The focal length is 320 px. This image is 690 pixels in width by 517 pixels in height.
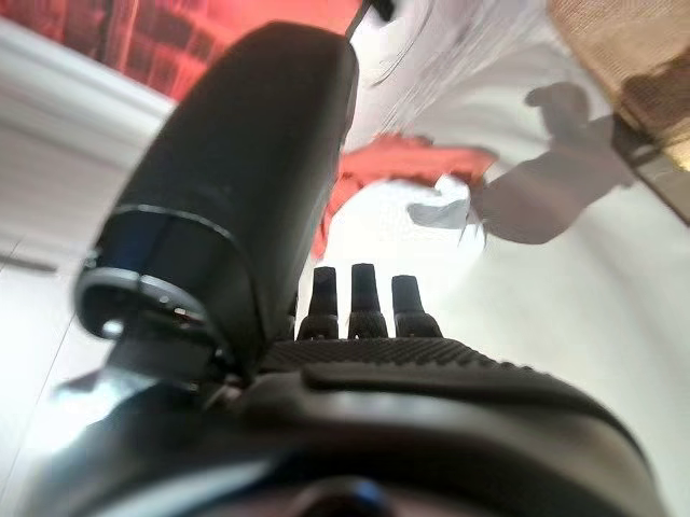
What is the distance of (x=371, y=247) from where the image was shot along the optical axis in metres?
0.389

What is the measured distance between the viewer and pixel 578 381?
26.2 centimetres

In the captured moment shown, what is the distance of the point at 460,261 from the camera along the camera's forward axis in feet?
1.174

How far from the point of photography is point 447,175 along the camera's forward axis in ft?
1.307

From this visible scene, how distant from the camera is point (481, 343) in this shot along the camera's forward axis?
1.038ft

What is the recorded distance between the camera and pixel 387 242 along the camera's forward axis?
1.235ft
